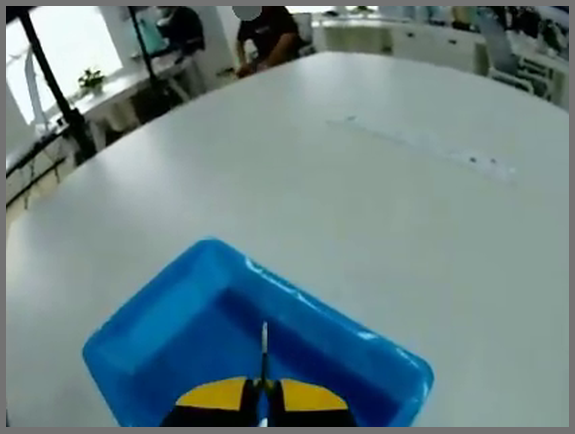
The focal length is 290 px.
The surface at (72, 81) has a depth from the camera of 2.71 m.
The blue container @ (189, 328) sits 0.19 m from the camera.
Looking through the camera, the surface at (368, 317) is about 0.19 m away.
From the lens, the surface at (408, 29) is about 1.92 m away.
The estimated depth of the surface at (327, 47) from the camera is 2.64 m.
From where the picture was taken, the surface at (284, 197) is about 0.30 m away.
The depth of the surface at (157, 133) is 0.56 m.
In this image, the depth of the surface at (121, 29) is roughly 2.87 m.
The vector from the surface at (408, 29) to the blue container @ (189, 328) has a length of 2.69 m.
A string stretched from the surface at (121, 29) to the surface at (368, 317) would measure 4.50 m.
